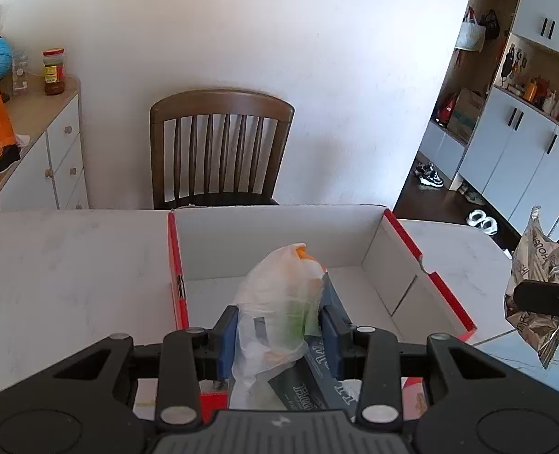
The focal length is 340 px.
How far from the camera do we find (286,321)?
140 mm

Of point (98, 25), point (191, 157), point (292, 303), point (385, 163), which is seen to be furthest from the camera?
point (385, 163)

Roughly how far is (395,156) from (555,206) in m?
1.32

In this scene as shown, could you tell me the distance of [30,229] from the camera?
1.381 ft

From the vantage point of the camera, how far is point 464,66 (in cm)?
247.4

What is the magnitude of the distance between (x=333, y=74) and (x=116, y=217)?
87.7 centimetres

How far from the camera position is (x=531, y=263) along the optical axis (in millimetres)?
175

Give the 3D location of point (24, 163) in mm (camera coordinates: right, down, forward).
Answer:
(-510, -130, 542)

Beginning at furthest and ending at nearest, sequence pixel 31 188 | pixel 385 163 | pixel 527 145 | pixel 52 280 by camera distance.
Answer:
pixel 527 145
pixel 385 163
pixel 31 188
pixel 52 280

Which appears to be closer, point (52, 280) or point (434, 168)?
point (52, 280)

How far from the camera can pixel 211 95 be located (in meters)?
0.95

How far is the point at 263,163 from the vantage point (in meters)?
1.17

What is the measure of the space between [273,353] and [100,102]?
41.84 inches

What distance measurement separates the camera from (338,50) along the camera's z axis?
1.01 m

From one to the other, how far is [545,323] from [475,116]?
8.898ft

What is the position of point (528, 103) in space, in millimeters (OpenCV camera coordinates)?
(1751, -878, 1832)

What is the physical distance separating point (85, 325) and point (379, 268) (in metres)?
0.38

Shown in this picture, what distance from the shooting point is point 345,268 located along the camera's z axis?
0.49 meters

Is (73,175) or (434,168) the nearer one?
(73,175)

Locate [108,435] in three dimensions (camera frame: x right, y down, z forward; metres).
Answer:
(-0.032, 0.038, 0.049)

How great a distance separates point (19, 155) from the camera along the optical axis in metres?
0.49

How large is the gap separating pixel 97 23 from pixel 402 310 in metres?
1.04

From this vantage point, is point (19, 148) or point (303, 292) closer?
point (303, 292)
